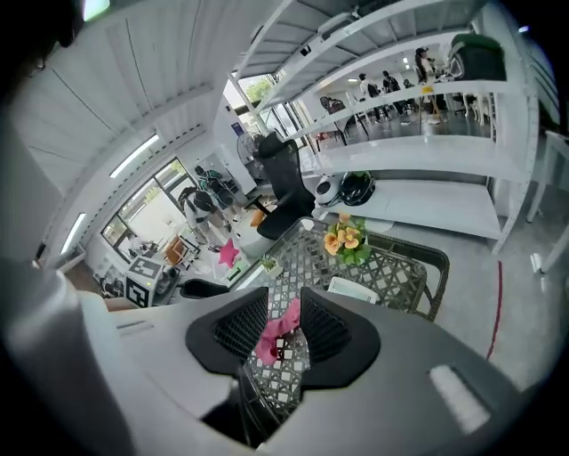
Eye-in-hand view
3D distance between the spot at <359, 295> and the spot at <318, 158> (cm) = 157
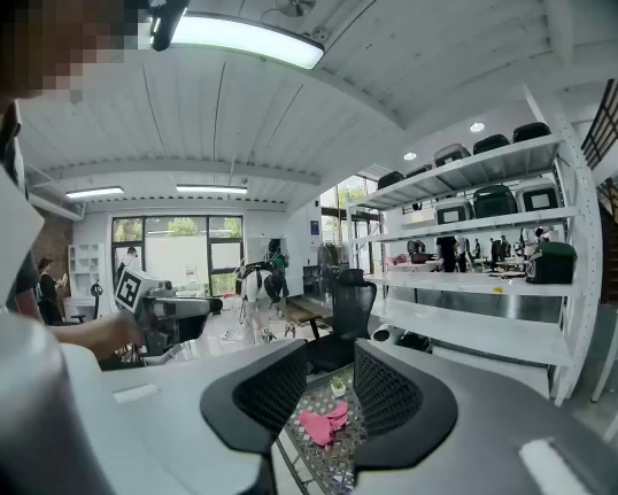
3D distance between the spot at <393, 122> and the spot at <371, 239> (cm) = 133
